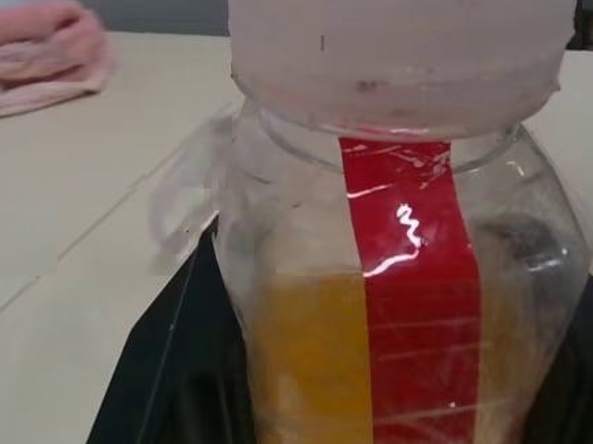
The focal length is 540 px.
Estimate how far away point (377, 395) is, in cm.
6.0
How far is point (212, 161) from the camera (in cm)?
38.9
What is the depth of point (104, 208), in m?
0.345
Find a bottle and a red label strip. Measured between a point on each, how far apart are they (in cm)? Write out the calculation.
Bottle: at (376, 303), depth ≈ 5.6 cm
Red label strip: at (418, 261), depth ≈ 5.6 cm
Gap across the image ≈ 0.6 cm
Depth gap = 5.6 − 5.6 = 0.0 cm
Total distance = √(gap across the image² + depth gap²) = √(0.6² + 0.0²) = 0.6 cm
